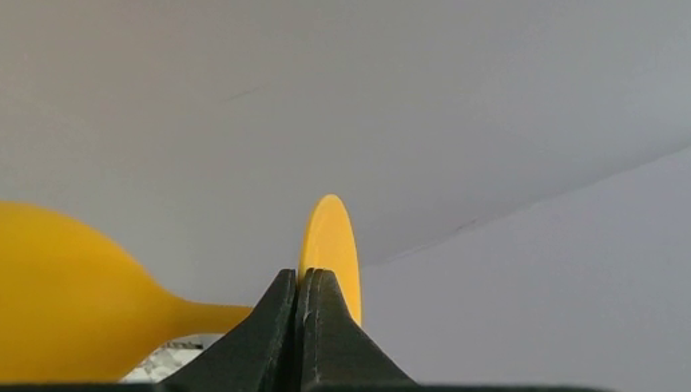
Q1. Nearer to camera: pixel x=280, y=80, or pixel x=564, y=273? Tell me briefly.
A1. Looking at pixel x=280, y=80 and pixel x=564, y=273, the camera sits closer to pixel x=280, y=80.

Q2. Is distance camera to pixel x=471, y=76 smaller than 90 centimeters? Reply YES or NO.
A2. YES

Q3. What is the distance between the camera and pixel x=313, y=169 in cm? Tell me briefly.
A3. The z-distance from the camera to pixel x=313, y=169 is 46.5 centimeters.

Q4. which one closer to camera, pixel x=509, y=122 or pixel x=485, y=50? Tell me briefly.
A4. Between pixel x=485, y=50 and pixel x=509, y=122, the nearer to the camera turns out to be pixel x=485, y=50.

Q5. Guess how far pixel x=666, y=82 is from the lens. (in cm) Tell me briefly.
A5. The distance between the lens and pixel x=666, y=82 is 51.9 centimeters.

